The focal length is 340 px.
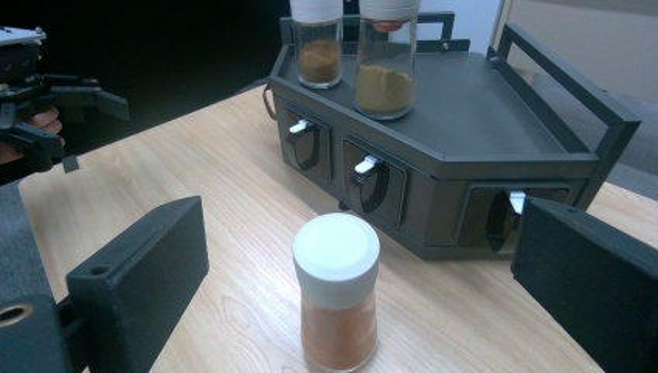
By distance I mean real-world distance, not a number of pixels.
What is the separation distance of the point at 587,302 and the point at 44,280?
160.6cm

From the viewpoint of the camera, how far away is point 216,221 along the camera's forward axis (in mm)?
449

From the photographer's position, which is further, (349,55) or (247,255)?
(349,55)

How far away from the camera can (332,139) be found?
0.392 meters

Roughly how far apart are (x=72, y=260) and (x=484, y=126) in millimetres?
501

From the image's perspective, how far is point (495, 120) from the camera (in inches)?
14.13

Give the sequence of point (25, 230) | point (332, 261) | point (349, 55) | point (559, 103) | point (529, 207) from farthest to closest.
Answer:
1. point (559, 103)
2. point (25, 230)
3. point (349, 55)
4. point (332, 261)
5. point (529, 207)

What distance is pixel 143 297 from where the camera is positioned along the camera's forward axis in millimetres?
66

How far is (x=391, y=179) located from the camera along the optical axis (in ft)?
1.126

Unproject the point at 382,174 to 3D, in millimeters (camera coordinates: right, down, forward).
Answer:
(56, -13, 346)

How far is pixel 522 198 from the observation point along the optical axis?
29.2cm

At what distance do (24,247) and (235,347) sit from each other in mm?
1524

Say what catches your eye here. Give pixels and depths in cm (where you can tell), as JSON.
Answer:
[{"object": "rack", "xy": [433, 140]}, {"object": "jar", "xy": [335, 303], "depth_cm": 22.6}]

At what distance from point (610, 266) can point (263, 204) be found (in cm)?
42.8

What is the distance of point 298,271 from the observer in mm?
222

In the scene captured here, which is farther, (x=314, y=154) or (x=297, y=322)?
(x=314, y=154)

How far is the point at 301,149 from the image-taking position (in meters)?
0.433

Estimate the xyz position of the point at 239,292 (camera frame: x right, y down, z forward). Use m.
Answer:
(-0.095, 0.113, 0.363)
